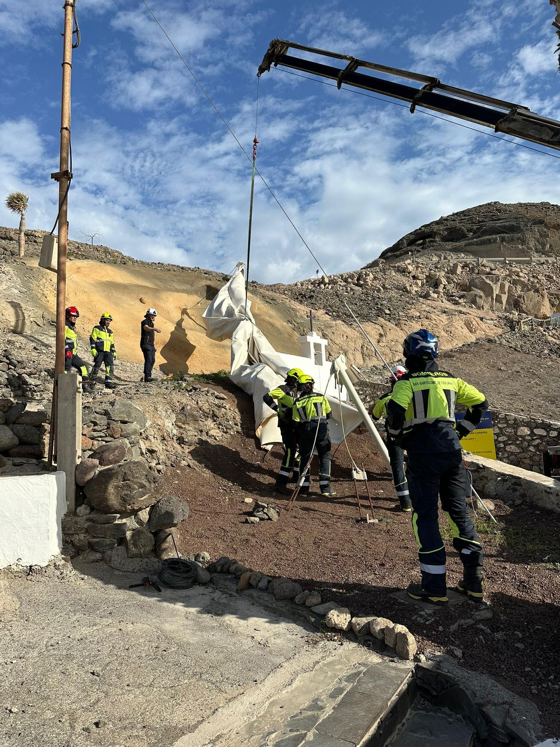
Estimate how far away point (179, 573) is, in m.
4.898
